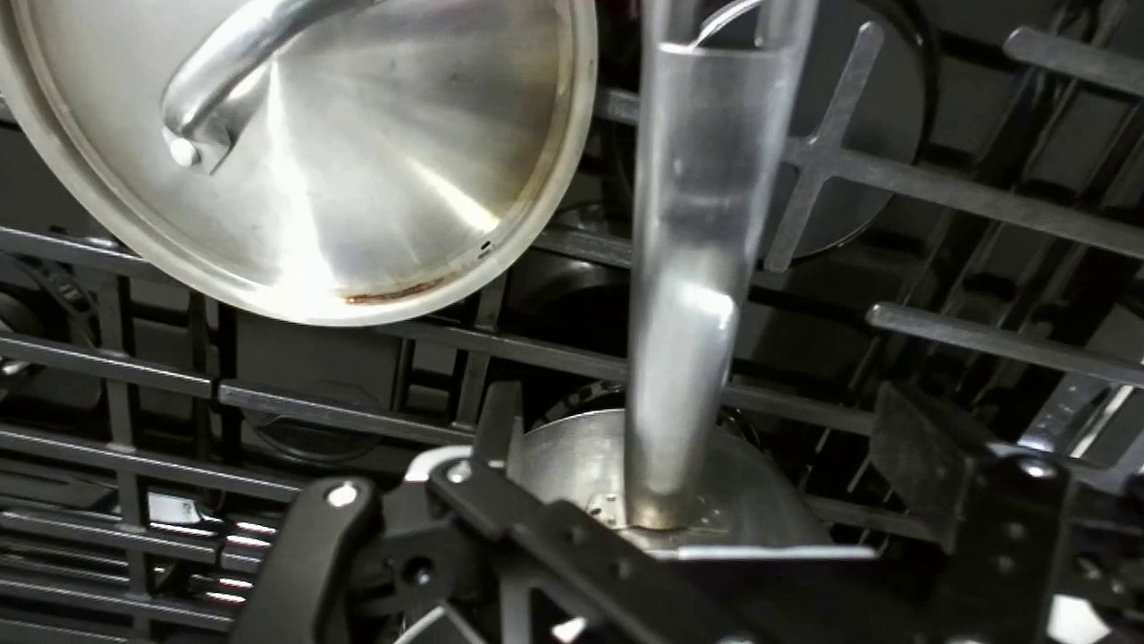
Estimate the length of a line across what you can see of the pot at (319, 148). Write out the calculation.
True size ≈ 18.0 cm
Opposite edges: (47, 162), (576, 162)
Size in pixels = 576 − 47 = 529 px
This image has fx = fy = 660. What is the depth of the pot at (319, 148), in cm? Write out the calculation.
Depth = focal length × true size ÷ size in pixels = 660 × 18.0 ÷ 529 = 22.5 cm
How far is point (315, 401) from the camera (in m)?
0.281
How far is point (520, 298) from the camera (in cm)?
27.0
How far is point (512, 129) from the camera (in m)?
0.224
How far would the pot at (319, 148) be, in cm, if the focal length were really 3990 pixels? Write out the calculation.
Depth = focal length × true size ÷ size in pixels = 3990 × 18.0 ÷ 529 = 135.8 cm
